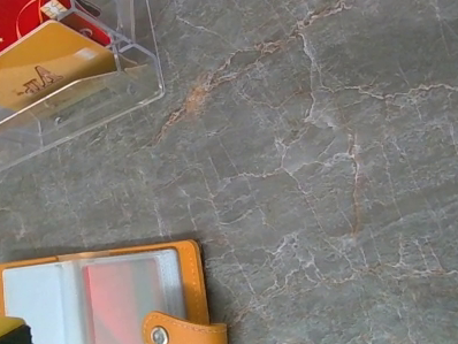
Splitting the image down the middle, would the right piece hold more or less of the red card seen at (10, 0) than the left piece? less
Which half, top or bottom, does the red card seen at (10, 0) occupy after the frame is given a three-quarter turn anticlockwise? top
